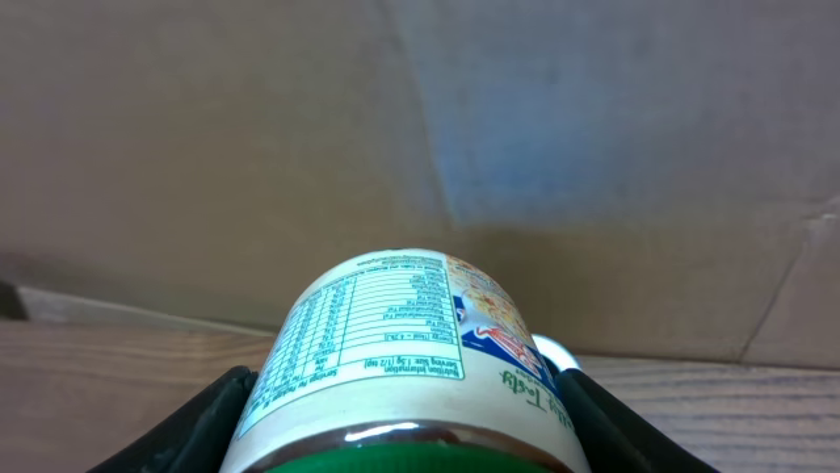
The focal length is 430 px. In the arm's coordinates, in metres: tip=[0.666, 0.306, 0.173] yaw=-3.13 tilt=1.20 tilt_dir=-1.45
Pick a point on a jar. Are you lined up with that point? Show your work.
Jar: pixel (408, 330)
Going straight down, the gripper lands at: (415, 391)
Error right in the image ≈ 0.005 m
Error up in the image ≈ 0.001 m
Image right, in the arm's axes = (cos(yaw), sin(yaw)) = (cos(-3.13), sin(-3.13)) = (-1.000, -0.012)
Image up, in the arm's axes = (-sin(yaw), cos(yaw)) = (0.012, -1.000)
Move = error right × image right + error up × image up = 0.005 × (-1.000, -0.012) + 0.001 × (0.012, -1.000) = (-0.005, -0.001) m
Goal = tip + move = (0.666, 0.306) + (-0.005, -0.001) = (0.661, 0.305) m
Distance to move = √((-0.005)² + (-0.001)²) = 0.005 m
Lined up (within 0.02 m)? 0.005 < 0.02, so yes
